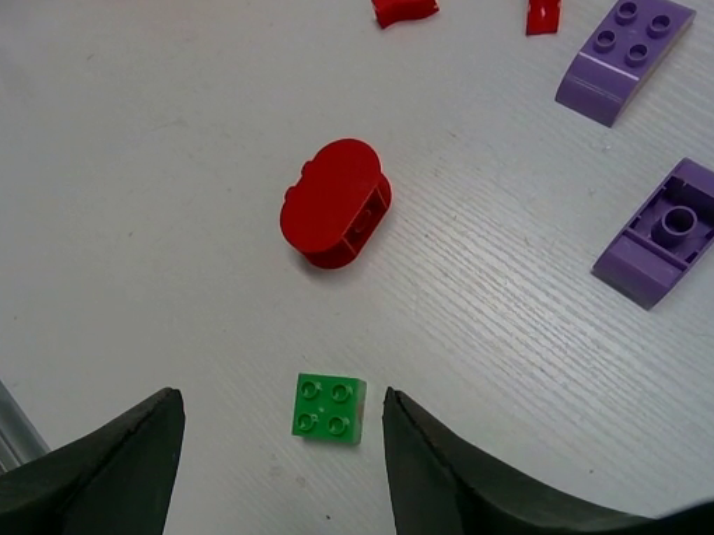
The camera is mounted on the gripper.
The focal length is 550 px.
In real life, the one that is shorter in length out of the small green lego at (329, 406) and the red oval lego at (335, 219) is the small green lego.
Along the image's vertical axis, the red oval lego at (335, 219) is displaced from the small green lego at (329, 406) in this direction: up.
